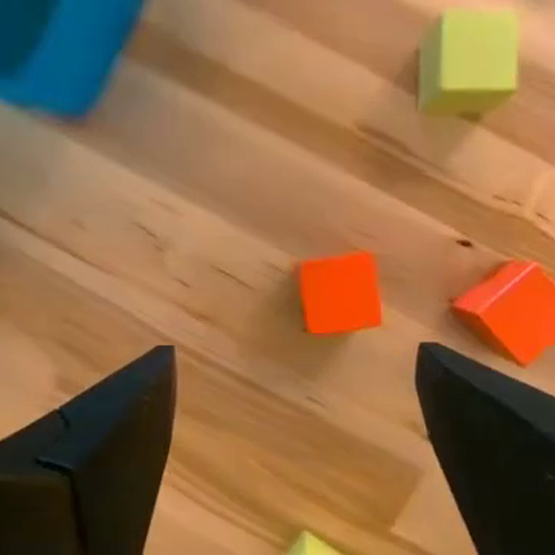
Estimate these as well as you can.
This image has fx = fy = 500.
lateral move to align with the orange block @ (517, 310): 94 mm to the right
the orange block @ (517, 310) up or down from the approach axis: down
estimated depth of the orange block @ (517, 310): 196 mm
